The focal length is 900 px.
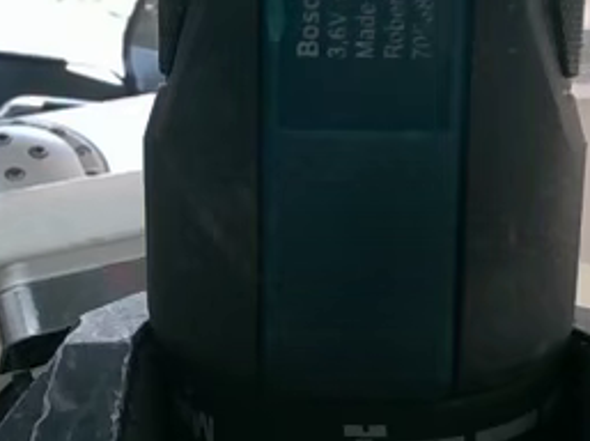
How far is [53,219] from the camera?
0.17 meters

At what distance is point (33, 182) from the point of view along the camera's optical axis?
27.4 cm

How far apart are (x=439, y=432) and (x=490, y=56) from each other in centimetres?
2.9

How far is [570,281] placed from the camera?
0.08 metres

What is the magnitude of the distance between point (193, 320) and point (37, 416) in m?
0.01

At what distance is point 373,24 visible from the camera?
0.211ft

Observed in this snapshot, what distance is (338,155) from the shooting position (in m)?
0.07

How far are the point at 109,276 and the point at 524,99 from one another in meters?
0.11

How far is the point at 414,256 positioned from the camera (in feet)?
0.22

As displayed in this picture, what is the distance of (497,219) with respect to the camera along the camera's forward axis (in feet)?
0.22

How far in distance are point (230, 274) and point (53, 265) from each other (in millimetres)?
100

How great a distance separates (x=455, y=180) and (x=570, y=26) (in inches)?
0.62

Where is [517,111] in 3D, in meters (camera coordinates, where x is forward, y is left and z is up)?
(0.067, -0.016, 0.008)

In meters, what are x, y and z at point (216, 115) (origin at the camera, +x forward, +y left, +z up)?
(0.068, 0.006, 0.008)

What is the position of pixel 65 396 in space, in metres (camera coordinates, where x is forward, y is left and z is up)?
(0.070, 0.018, -0.014)

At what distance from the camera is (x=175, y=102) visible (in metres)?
0.07

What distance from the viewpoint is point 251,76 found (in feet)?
0.22
